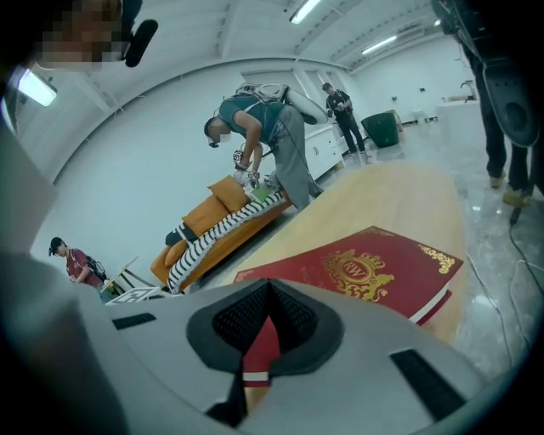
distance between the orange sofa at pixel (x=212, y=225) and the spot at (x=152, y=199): 94 centimeters
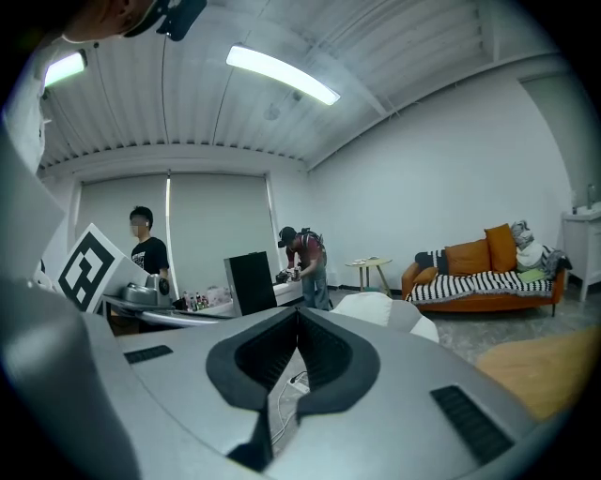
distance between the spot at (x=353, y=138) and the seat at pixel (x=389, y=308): 255 centimeters
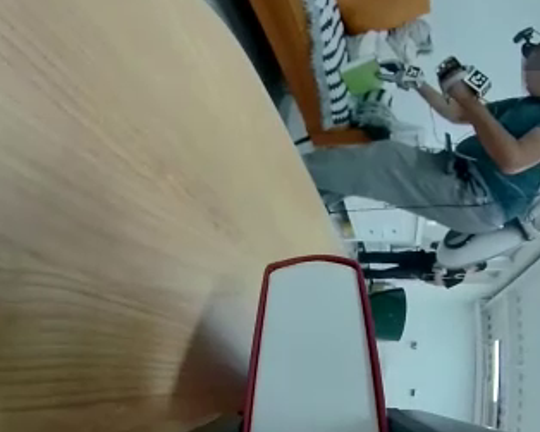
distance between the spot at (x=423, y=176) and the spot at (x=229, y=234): 90 centimeters
